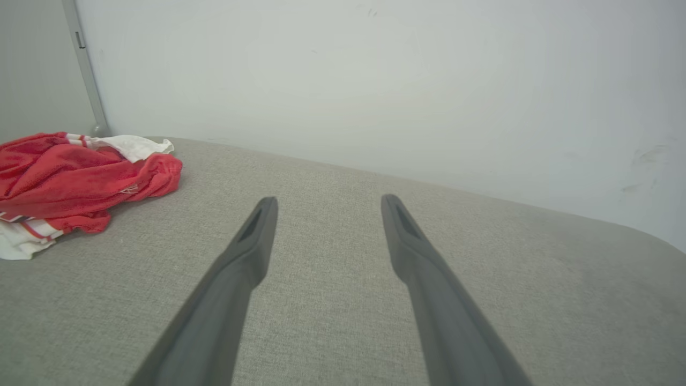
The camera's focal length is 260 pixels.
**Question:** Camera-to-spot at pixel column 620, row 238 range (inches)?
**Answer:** 17.6 inches

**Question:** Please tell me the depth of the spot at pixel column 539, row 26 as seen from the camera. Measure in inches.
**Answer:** 19.6 inches

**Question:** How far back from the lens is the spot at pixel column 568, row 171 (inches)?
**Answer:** 25.3 inches

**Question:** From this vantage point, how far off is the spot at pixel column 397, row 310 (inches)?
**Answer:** 9.4 inches

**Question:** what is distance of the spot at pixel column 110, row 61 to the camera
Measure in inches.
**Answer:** 24.0 inches

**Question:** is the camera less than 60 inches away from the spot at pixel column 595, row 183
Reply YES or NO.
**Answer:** YES

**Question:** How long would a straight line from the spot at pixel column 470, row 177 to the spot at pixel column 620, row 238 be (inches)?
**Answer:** 12.1 inches

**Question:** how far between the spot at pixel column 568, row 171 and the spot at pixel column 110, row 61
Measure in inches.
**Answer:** 46.2 inches

